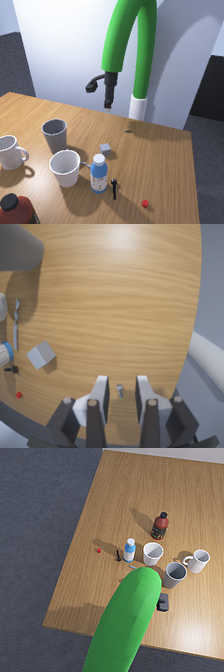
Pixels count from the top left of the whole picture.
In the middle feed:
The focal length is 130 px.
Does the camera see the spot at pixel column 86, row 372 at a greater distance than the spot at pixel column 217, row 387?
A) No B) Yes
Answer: A
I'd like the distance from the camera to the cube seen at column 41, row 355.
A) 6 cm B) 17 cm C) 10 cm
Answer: B
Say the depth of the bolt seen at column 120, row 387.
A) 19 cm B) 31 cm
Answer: A
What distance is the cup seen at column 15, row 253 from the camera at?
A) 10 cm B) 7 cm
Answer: A
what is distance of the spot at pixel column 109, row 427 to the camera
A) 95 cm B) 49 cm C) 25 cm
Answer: C
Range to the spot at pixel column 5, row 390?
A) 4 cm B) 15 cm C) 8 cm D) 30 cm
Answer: D
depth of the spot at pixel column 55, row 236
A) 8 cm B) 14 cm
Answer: B
